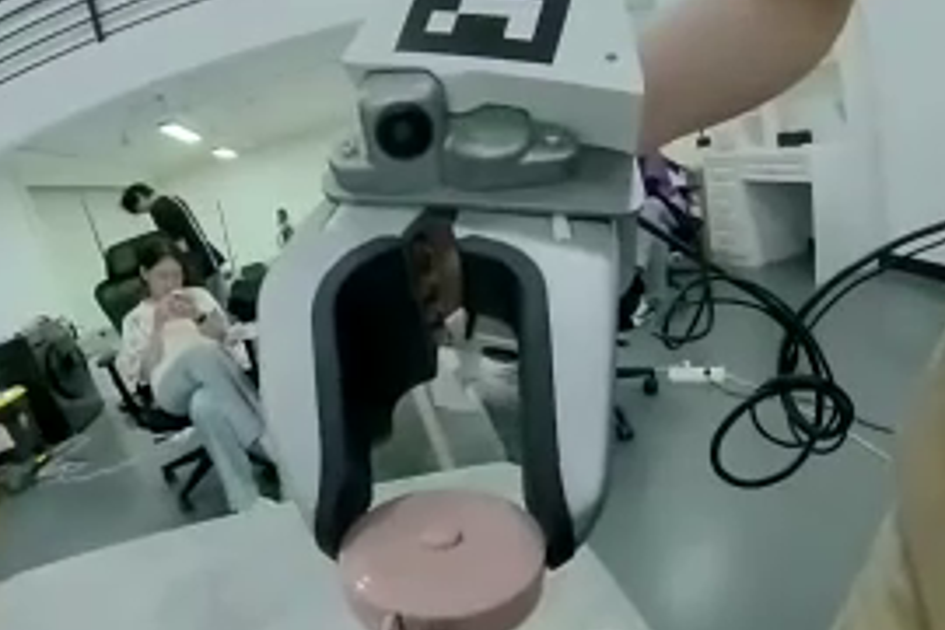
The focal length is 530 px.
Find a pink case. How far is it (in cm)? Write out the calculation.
Position in the image: (439, 558)
Edge pixels: (341, 572), (544, 563)
Size in pixels = √((544 - 341)² + (572 - 563)²) = 203 px
Physical size ≈ 4.6 cm
Depth = focal length × physical size / size in pixels = 530 × 4.6 / 203 = 12.0 cm
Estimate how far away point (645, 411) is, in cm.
191.4
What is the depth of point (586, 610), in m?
0.325
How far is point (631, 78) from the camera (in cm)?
12.7
